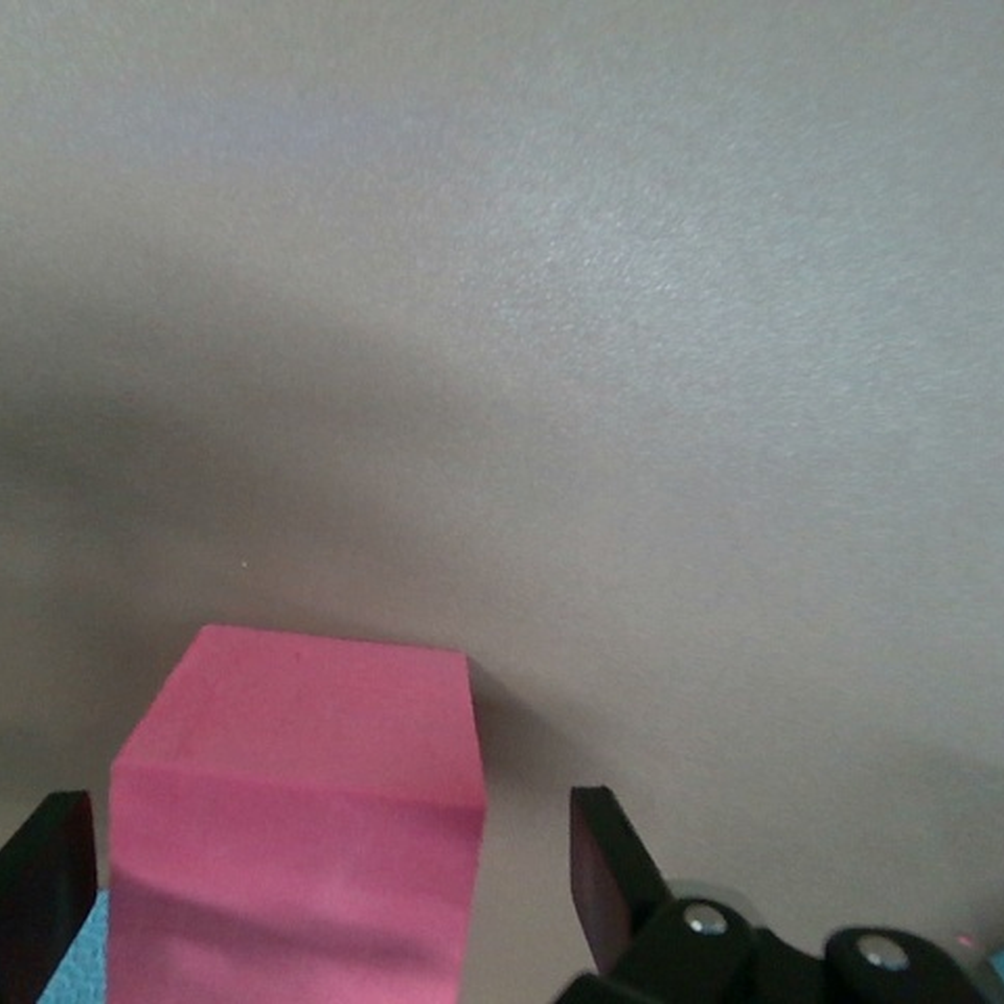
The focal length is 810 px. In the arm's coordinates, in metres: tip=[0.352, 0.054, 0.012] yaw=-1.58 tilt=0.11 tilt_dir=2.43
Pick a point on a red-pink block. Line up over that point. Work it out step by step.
Red-pink block: pixel (300, 827)
Going straight down, the gripper lands at: (334, 799)
Offset right in the image ~ 0.001 m
Offset up in the image ~ 0.020 m (measured in the arm's xy plane; from this camera angle, the point appears below the landing spot)
Image right, in the arm's axes = (cos(yaw), sin(yaw)) = (cos(-1.58), sin(-1.58)) = (-0.009, -1.000)
Image up, in the arm's axes = (-sin(yaw), cos(yaw)) = (1.000, -0.009)
Move = offset right * image right + offset up * image up = 0.001 * (-0.009, -1.000) + 0.020 * (1.000, -0.009) = (0.020, -0.001) m
Goal = tip + move = (0.352, 0.054) + (0.020, -0.001) = (0.372, 0.053) m
Length of the move = sqrt(0.020**2 + (-0.001)**2) = 0.02002 m
Lined up before the move (within 0.02 m)? 0.02002 >= 0.02, so no
